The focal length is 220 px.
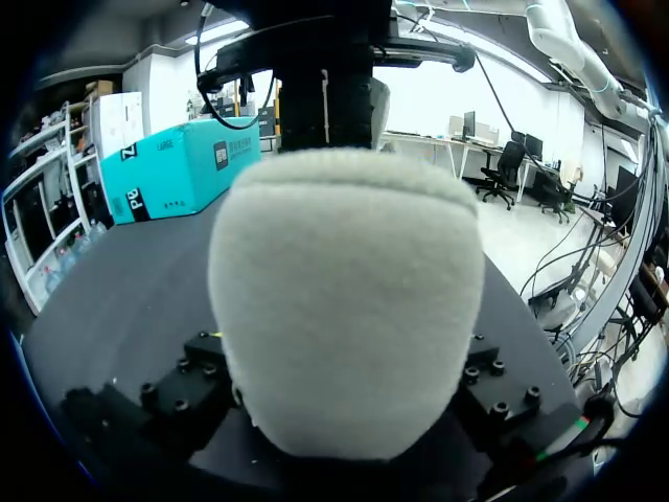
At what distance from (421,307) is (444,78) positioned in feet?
11.910

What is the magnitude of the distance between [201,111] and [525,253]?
415.8 cm

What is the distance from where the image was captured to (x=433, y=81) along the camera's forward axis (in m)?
2.282

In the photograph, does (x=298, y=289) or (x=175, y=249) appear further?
(x=175, y=249)

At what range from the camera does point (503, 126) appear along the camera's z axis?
251.2 cm

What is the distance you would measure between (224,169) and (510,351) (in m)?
0.527

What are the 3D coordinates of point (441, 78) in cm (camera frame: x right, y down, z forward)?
(148.5, -242.6, 225.0)

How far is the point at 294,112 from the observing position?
0.089 m

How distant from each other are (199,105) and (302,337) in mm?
3885

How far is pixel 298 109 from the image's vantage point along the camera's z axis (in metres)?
0.088

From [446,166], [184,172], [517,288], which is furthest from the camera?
[446,166]

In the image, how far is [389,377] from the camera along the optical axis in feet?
0.138

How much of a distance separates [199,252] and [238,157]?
0.342 meters

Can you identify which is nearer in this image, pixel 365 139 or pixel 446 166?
pixel 365 139

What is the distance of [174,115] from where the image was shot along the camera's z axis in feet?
7.502

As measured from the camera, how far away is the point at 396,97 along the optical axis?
2.462 metres

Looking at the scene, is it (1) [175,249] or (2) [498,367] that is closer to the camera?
(2) [498,367]

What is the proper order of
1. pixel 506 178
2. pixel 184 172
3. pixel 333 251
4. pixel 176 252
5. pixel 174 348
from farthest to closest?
pixel 506 178 → pixel 184 172 → pixel 176 252 → pixel 174 348 → pixel 333 251

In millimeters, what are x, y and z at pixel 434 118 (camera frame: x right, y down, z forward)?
(1379, -1849, 2598)

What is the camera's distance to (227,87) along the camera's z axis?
2272 millimetres

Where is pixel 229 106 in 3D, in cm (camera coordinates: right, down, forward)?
(-139.4, -177.6, 212.5)

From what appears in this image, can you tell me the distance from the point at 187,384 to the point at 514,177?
322.8 centimetres

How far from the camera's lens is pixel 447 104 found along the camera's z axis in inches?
96.82
